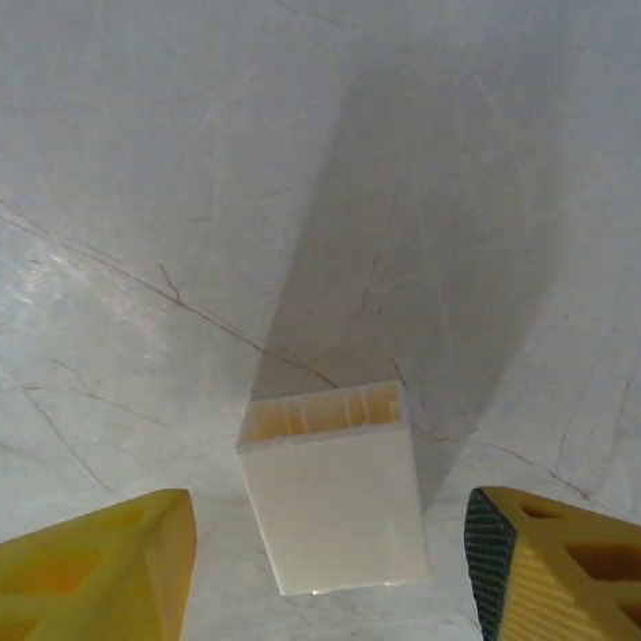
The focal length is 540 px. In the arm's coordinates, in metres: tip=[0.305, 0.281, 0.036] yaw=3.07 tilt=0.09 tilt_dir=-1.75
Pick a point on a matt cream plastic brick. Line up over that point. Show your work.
Matt cream plastic brick: at (336, 512)
Spot straight below the gripper: (330, 493)
Error right in the image: about 0.001 m
Error up in the image: about -0.005 m
Image right, in the arm's axes = (cos(yaw), sin(yaw)) = (cos(3.07), sin(3.07)) = (-0.997, 0.072)
Image up, in the arm's axes = (-sin(yaw), cos(yaw)) = (-0.072, -0.997)
Move = error right * image right + error up * image up = 0.001 * (-0.997, 0.072) + (-0.005) * (-0.072, -0.997) = (-0.001, 0.005) m
Goal = tip + move = (0.305, 0.281) + (-0.001, 0.005) = (0.304, 0.286) m
Length of the move = sqrt((-0.001)^2 + 0.005^2) = 0.005 m
Lined up before the move (within 0.02 m)? 0.005 < 0.02, so yes
